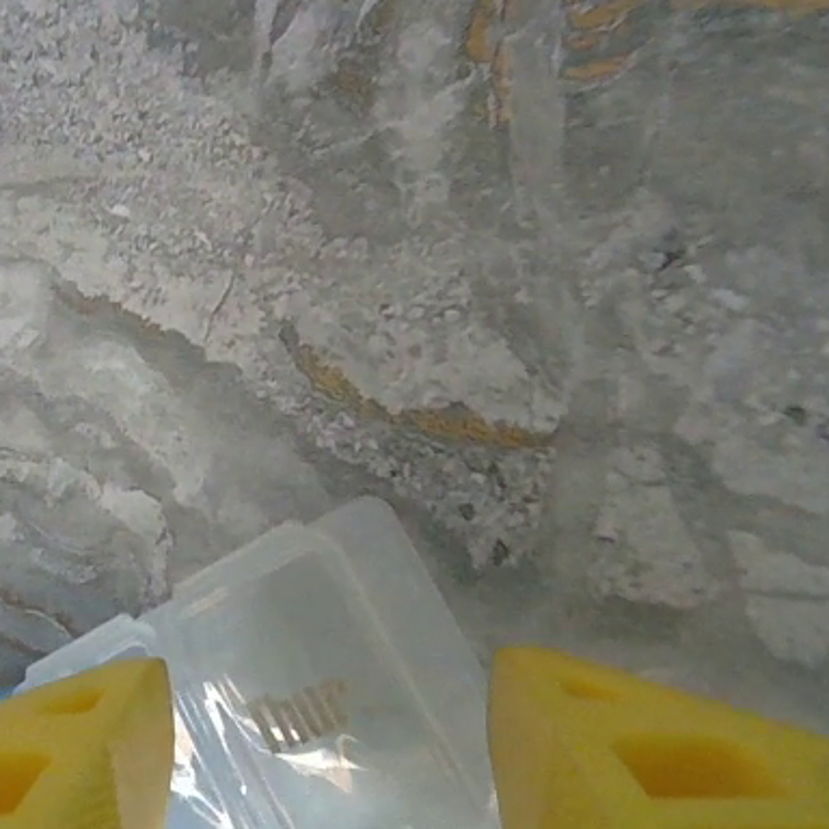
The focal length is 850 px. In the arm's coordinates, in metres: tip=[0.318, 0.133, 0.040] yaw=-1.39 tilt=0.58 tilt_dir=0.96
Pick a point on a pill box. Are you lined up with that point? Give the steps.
Pill box: at (318, 672)
Going straight down, the gripper lands at: (405, 620)
Gap right in the image ≈ -0.014 m
Gap up in the image ≈ -0.010 m
Image right, in the arm's axes = (cos(yaw), sin(yaw)) = (cos(-1.39), sin(-1.39)) = (0.180, -0.984)
Image up, in the arm's axes = (-sin(yaw), cos(yaw)) = (0.984, 0.180)
Move = gap right × image right + gap up × image up = -0.014 × (0.180, -0.984) + (-0.010) × (0.984, 0.180) = (-0.012, 0.012) m
Target = tip + move = (0.318, 0.133) + (-0.012, 0.012) = (0.306, 0.145) m
Distance to move = √((-0.012)² + 0.012²) = 0.017 m
Lined up (within 0.02 m)? 0.017 < 0.02, so yes
